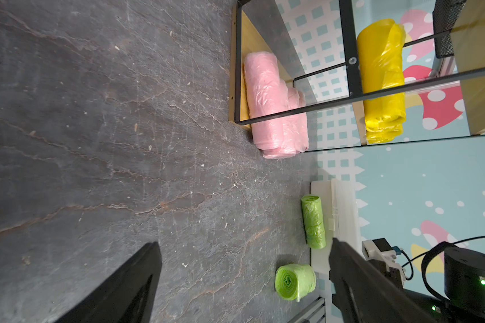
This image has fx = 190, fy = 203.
[request] Calling sorted(objects, key=lambda o: o.y) on pixel coordinates with y pointing down, which is first, the pale pink roll @ [267, 97] or the yellow trash-bag roll @ [381, 40]?
(A) the yellow trash-bag roll
(B) the pale pink roll
[reply] A
[request] Sweeping right in the camera image, does the gripper travel toward or away from the yellow trash-bag roll @ [381, 40]?
(A) toward
(B) away from
[reply] A
[request] In the camera's view, should the gripper head left or right to get from the pale pink roll @ [267, 97] to the yellow trash-bag roll @ [381, 40]?
(A) right
(B) left
[reply] A
